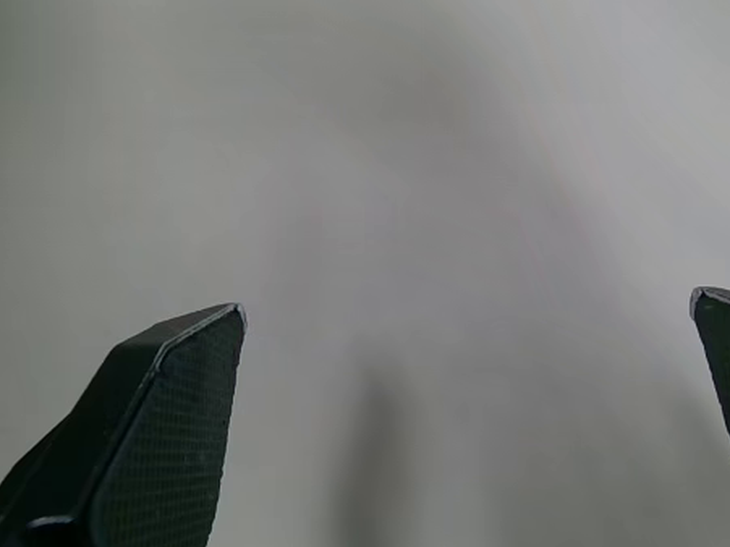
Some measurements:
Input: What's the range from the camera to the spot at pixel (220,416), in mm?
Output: 90 mm
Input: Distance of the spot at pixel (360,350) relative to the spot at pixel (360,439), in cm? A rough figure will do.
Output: 2 cm
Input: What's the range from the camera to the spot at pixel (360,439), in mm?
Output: 150 mm
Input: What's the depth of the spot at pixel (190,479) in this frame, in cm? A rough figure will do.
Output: 8 cm
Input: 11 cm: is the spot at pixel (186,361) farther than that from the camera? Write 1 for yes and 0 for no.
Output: 0
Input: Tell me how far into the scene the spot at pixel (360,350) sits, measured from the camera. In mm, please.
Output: 163 mm
